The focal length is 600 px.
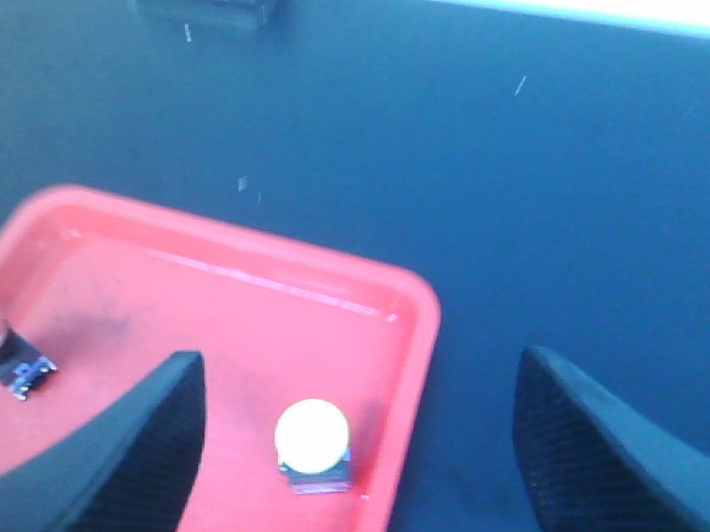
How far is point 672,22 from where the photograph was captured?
63.6 centimetres

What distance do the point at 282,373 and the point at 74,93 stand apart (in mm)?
373

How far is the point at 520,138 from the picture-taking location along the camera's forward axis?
1.821 ft

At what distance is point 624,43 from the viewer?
24.63 inches

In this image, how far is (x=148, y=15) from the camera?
66.5 centimetres

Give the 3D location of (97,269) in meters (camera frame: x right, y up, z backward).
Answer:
(-0.203, -0.003, -0.483)

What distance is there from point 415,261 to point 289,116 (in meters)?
0.199

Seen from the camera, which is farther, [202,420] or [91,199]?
[91,199]

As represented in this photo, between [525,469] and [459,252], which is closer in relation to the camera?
[525,469]

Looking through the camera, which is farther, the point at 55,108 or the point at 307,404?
the point at 55,108

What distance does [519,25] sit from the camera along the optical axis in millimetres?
643

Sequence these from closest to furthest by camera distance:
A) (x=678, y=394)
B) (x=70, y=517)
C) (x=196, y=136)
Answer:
(x=70, y=517), (x=678, y=394), (x=196, y=136)

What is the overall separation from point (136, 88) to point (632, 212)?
477 mm

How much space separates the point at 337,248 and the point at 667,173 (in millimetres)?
298

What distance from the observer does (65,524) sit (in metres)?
0.068

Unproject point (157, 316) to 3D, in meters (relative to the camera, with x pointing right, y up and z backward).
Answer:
(-0.148, -0.038, -0.460)

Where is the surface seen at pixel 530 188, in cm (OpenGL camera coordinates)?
(15.2, 6.7, -52.3)

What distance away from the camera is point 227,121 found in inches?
22.58

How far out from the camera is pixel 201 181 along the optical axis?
1.754 feet

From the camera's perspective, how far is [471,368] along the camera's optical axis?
43.6 centimetres

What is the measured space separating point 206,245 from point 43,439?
170 millimetres

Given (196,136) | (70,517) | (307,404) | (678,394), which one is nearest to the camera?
(70,517)

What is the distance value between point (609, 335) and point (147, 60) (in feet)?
1.675
